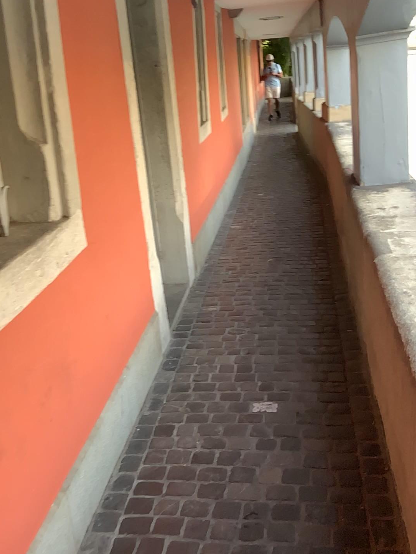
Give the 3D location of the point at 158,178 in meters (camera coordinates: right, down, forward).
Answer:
(-0.29, -0.58, 3.68)

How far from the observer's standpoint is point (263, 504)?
2.07 meters

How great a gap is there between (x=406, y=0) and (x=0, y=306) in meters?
2.33

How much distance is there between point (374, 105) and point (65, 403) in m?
2.69

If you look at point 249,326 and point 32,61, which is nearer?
point 32,61

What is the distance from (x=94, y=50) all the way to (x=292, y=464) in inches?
67.4

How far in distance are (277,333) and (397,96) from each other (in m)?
1.60

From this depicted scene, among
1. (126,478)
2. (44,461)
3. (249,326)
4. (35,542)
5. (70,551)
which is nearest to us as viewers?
(35,542)

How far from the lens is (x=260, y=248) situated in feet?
16.2

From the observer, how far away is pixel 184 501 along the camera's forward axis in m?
2.12

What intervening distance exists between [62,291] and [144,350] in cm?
98

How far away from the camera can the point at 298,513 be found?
201 cm

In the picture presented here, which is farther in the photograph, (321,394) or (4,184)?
(321,394)

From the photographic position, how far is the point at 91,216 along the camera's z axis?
2337 millimetres

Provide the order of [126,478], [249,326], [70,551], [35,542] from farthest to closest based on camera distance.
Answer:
[249,326]
[126,478]
[70,551]
[35,542]

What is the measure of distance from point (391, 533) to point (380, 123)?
2580 millimetres

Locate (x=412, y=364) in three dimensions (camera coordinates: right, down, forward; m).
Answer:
(0.56, 0.24, 1.69)

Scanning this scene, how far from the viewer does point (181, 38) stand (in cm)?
430

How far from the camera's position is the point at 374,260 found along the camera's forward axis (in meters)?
2.56

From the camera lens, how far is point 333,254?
157 inches

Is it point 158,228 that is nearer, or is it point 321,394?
point 321,394

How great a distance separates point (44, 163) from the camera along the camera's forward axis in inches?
79.8

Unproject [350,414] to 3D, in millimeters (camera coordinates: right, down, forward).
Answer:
(592, 570, 2560)
